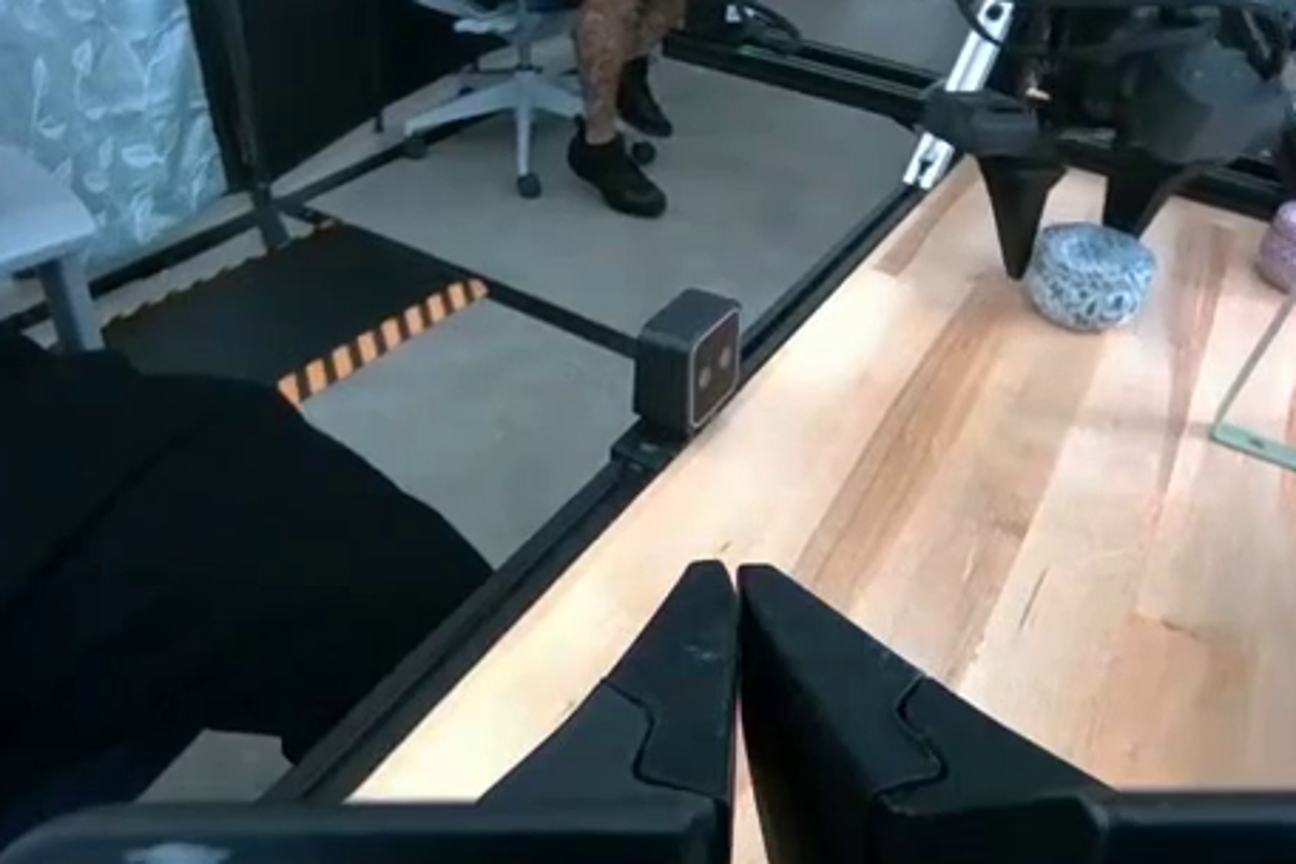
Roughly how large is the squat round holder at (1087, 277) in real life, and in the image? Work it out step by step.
Real size ≈ 6.0 cm
Edge pixels: (1034, 257), (1142, 299)
Size in pixels = √((1142 − 1034)² + (299 − 257)²) = 116 px
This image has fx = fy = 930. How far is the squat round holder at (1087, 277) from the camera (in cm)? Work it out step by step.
Distance from the camera = focal length × real size / size in pixels = 930 × 6.0 / 116 = 48.1 cm
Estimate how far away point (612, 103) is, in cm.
221.7
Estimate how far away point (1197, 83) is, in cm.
40.6
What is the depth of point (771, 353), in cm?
45.9
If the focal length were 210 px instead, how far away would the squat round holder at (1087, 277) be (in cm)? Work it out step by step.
Distance from the camera = focal length × real size / size in pixels = 210 × 6.0 / 116 = 10.9 cm
